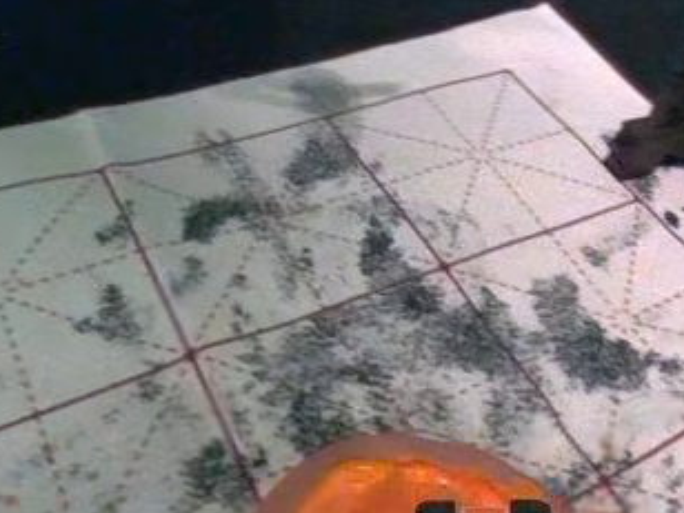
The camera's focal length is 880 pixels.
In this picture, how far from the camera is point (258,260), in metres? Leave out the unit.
0.326
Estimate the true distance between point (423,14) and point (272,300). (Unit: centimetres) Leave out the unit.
20.4
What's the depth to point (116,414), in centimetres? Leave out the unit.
28.0
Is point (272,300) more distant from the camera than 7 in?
Yes.
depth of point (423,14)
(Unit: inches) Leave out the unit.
17.6
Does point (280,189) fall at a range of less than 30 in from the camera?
Yes.
